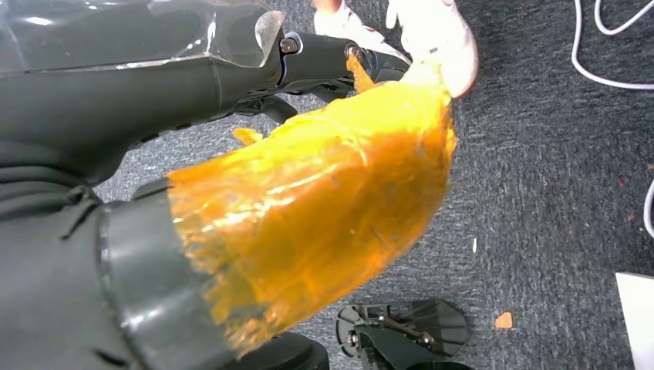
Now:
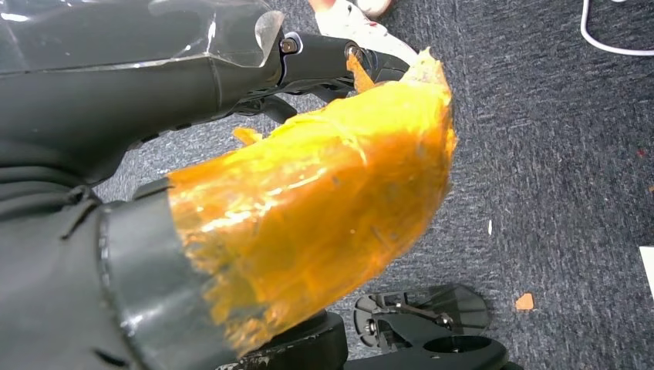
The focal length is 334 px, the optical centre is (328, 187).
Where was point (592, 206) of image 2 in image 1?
[573, 230]
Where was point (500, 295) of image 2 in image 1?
[481, 313]
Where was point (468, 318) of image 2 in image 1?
[448, 334]
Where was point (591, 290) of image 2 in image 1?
[568, 312]
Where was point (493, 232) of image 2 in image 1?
[477, 250]
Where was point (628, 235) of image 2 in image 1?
[606, 261]
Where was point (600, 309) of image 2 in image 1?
[575, 331]
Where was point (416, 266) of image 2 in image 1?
[401, 279]
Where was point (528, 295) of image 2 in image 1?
[508, 314]
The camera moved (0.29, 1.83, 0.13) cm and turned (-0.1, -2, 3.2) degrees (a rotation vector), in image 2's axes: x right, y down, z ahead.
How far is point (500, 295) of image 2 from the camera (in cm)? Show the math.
Same point in image 1: (481, 313)
Lens distortion: small
With the camera's turn undone = (481, 313) rotated by (0.1, 2, -3.2) degrees = (502, 305)
Shift in y = 305 - 295 = 10 px
Pixels from centre = 305 - 187 = 118 px
Depth = (focal length * move down - pixels from centre * move ahead) / shift = (334 * 1.83 - 118 * 0.13) / 10 = (611.22 - 15.34) / 10 = 595.88 / 10 = 59.6 cm
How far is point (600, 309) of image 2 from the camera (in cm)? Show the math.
Same point in image 1: (575, 331)
Lens distortion: small
With the camera's turn undone = (575, 331) rotated by (0.1, 2, -3.2) degrees = (601, 320)
Shift in y = 320 - 309 = 11 px
Pixels from centre = 320 - 187 = 133 px
Depth = (focal length * move down - pixels from centre * move ahead) / shift = (334 * 1.83 - 133 * 0.13) / 11 = (611.22 - 17.29) / 11 = 593.93 / 11 = 54.0 cm
